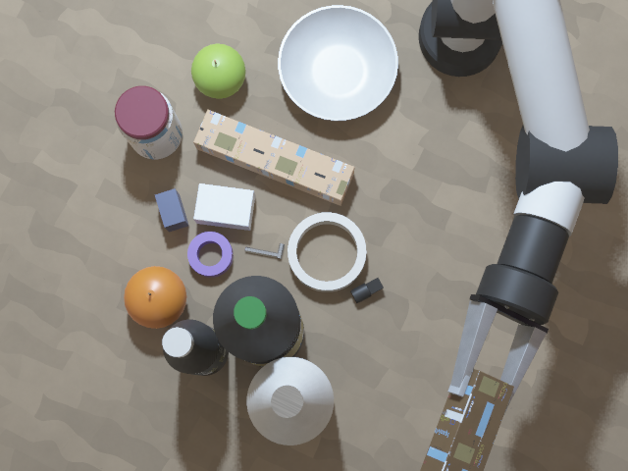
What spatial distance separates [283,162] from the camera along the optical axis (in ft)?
4.107

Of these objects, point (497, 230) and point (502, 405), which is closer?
point (502, 405)

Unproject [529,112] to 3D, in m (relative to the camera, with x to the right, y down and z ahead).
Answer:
(0.217, -0.124, 1.011)

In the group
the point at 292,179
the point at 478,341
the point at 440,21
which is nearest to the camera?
the point at 478,341

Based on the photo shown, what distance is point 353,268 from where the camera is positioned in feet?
4.079

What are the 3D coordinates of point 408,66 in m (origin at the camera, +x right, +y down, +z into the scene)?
(0.123, -0.220, 1.308)

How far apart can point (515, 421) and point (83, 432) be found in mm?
532

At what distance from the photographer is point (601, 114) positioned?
1294 millimetres

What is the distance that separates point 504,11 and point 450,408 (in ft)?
1.294

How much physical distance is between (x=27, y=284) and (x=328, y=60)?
479 mm

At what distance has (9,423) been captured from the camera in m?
1.244

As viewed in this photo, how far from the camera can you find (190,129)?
129.9 centimetres

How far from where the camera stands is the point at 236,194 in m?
1.252

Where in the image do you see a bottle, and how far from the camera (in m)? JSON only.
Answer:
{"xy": [258, 321], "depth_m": 0.948}

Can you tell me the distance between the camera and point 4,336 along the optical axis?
49.65 inches

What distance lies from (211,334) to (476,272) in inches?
14.05

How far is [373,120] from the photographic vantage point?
1297mm

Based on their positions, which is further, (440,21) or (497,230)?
(497,230)
